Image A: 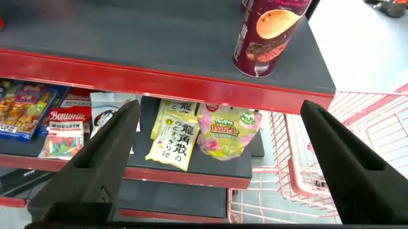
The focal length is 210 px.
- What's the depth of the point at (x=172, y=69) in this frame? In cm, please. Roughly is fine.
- ~30 centimetres
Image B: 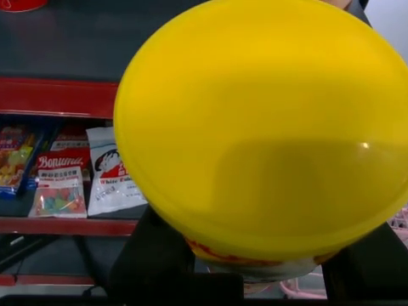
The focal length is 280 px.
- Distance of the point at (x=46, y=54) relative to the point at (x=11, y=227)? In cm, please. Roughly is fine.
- ~53 centimetres
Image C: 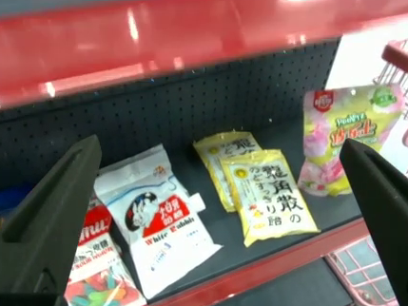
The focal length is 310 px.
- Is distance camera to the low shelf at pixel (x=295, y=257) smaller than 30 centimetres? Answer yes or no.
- no
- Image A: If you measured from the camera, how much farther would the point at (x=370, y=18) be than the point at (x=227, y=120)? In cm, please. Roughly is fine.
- ~191 centimetres
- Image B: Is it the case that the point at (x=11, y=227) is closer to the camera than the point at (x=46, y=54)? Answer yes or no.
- no
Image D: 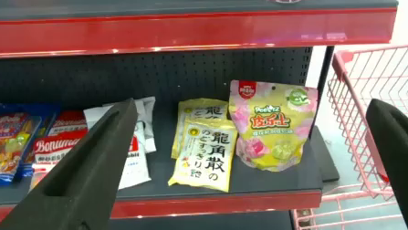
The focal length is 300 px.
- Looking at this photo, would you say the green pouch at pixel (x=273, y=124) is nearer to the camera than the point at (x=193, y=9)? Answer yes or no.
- no
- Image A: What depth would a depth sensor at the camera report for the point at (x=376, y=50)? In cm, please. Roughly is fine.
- ~215 centimetres
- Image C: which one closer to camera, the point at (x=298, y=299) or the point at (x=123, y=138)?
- the point at (x=123, y=138)
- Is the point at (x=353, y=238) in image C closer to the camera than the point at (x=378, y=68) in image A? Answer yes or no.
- yes
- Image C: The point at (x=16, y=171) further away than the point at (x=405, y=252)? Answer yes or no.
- yes
